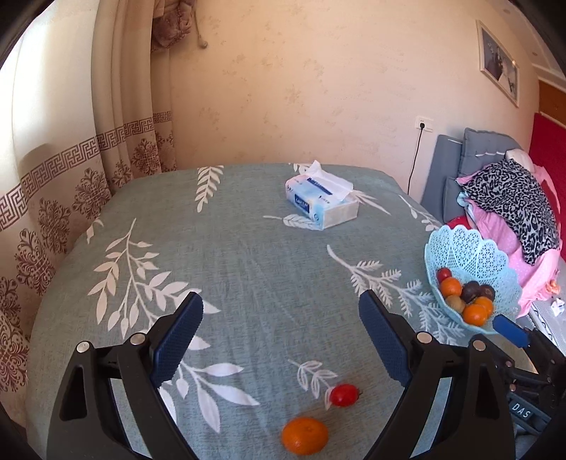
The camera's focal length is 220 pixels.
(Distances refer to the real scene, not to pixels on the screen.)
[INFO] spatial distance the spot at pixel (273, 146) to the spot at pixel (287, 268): 93.1 centimetres
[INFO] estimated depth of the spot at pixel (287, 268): 30.8 centimetres
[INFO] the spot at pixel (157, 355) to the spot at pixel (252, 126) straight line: 111.9 centimetres
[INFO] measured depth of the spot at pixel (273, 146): 108.6 centimetres
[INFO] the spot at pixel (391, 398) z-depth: 15.8 centimetres
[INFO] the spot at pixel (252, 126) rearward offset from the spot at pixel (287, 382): 82.5 centimetres
